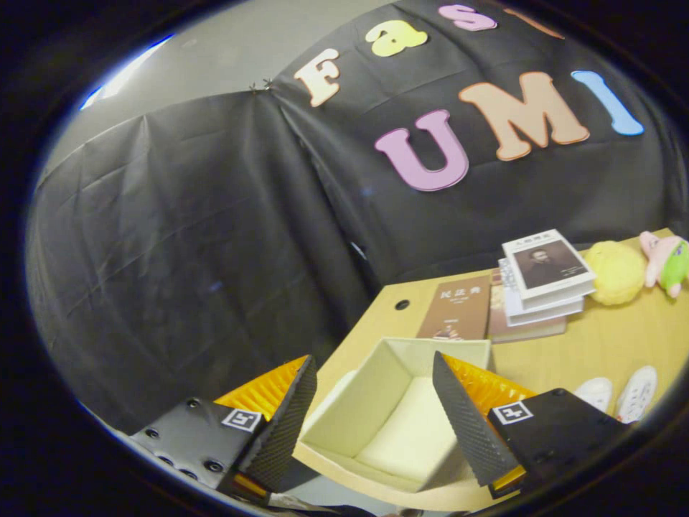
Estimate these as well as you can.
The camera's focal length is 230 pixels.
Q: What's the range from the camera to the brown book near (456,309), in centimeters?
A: 53.5 cm
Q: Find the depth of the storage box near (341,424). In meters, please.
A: 0.285 m
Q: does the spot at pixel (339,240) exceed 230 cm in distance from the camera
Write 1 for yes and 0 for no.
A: 0
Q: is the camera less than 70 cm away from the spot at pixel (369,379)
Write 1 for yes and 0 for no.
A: 1
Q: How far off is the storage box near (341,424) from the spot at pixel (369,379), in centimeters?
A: 10.5 cm
